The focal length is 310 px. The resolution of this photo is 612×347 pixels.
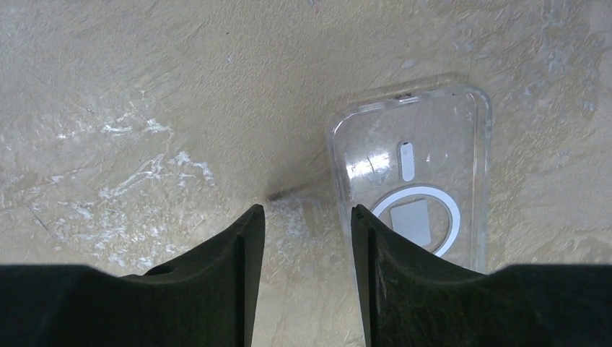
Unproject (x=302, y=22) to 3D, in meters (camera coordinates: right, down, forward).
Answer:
(-0.004, -0.064, 0.127)

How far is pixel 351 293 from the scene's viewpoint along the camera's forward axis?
0.193 m

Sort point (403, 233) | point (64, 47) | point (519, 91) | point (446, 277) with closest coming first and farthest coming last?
point (446, 277)
point (64, 47)
point (519, 91)
point (403, 233)

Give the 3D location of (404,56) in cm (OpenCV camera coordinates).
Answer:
(4.1, -5.4, 13.7)

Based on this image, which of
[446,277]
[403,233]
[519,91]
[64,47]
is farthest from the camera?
[403,233]

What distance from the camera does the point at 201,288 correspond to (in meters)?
0.062

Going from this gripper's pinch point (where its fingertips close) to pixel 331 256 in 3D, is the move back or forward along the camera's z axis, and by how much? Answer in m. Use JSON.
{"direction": "forward", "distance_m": 0.030}

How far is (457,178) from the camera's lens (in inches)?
6.55

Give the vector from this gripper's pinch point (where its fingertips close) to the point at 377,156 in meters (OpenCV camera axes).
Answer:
(0.034, -0.026, 0.006)

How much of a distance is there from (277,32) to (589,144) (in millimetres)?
172

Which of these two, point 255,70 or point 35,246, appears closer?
point 255,70

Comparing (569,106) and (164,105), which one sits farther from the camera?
(569,106)

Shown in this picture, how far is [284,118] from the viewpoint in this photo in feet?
0.470

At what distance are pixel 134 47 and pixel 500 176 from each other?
0.186 metres

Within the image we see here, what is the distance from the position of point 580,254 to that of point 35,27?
1.018 ft

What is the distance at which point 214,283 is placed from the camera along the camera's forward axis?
0.071 m

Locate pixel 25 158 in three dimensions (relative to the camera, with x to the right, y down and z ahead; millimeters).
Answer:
(-128, -9, 138)

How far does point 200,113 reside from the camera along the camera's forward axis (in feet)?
0.454

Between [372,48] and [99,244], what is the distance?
0.165 metres

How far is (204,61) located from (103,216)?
0.093m

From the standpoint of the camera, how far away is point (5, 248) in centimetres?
15.6

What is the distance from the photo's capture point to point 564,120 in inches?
6.24

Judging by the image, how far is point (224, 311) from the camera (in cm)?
7.8

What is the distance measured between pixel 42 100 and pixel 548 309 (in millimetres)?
174

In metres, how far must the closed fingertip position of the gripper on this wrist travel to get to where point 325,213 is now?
0.019

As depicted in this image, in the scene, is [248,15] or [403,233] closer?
[248,15]

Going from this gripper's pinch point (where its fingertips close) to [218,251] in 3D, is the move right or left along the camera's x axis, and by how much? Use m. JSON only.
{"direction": "left", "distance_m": 0.025}
